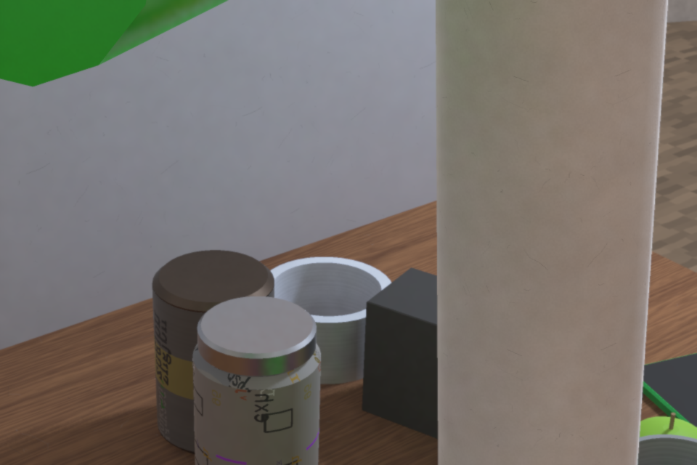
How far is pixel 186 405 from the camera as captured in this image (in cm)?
85.9

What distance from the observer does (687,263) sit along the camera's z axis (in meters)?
3.144

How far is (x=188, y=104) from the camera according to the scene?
3.302ft

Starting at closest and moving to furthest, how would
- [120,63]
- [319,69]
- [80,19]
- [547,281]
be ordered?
[80,19] → [547,281] → [120,63] → [319,69]

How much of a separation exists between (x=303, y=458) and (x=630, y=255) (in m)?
0.332

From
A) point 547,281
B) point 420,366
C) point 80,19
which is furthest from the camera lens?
point 420,366

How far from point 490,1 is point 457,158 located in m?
0.063

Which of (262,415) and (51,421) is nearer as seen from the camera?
(262,415)

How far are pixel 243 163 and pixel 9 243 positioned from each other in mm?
193

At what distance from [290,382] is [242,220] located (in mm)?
331

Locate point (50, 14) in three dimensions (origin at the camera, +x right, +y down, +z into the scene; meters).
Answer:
(-0.076, -0.055, 0.360)

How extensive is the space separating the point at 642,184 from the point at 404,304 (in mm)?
393

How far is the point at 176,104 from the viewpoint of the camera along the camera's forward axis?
3.281 ft

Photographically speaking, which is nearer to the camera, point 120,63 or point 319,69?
point 120,63

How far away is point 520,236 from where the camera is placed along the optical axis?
50.2 centimetres

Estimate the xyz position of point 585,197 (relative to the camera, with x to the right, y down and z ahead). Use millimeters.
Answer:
(83, -12, 493)

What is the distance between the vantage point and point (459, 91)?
0.497 m

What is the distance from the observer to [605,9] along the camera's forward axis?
46.7cm

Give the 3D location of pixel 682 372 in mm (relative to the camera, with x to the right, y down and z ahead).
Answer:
(228, 95, 966)

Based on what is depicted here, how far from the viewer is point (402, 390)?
90.1 centimetres

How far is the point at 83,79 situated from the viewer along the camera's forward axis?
37.12 inches

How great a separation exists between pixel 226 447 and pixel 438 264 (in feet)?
0.907

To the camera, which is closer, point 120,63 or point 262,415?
point 262,415
